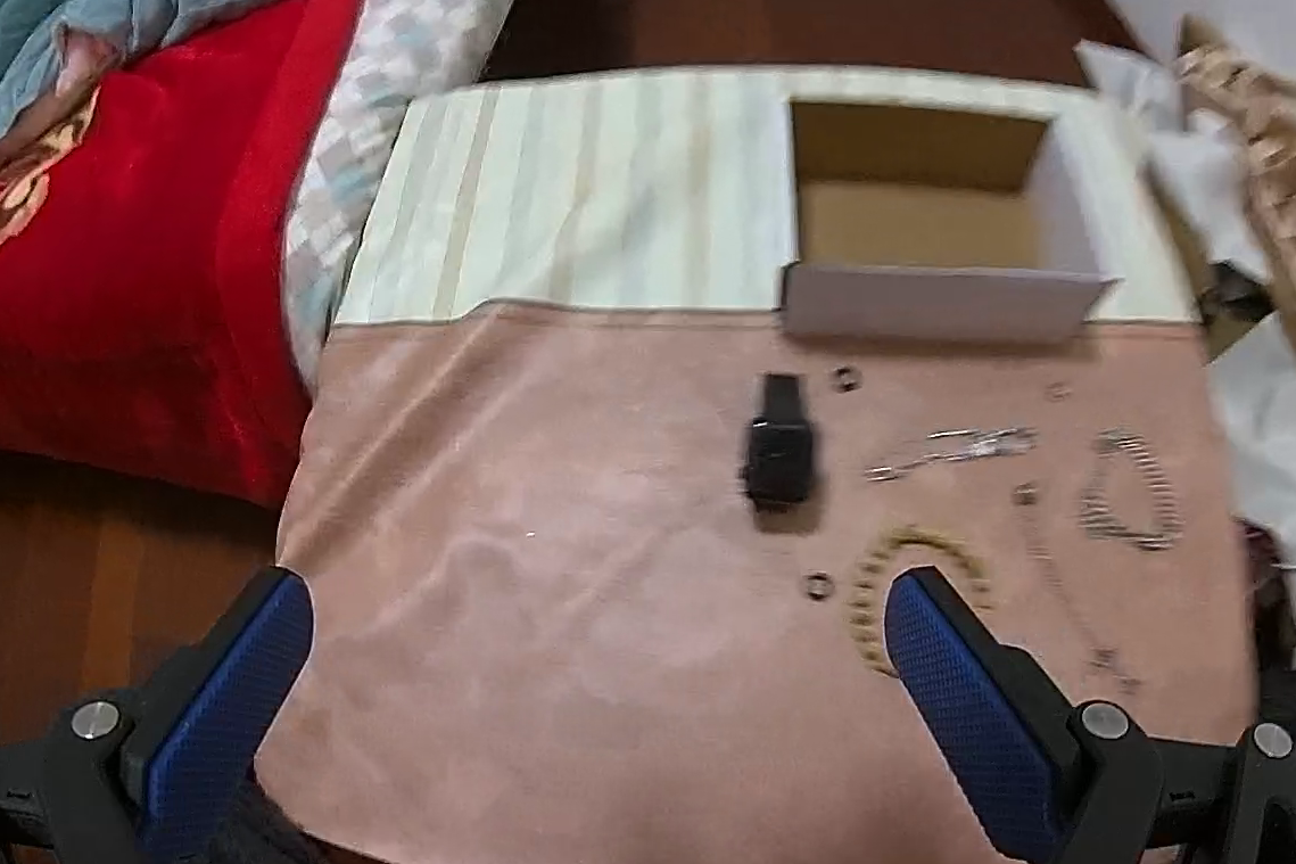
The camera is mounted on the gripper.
- Locate the pink cloth and estimate the distance from the camera (centimeters).
- (591, 620), 32.9 cm
- Tell me the distance between the camera and the empty box.
- The z-distance from the camera to the empty box is 39.0 cm.
- Is there a black watch in view?
- Yes.
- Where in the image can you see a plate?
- I can't tell, because I don't see any plate.
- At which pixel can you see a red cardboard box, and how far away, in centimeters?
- This image doesn't seem to have a red cardboard box in it.
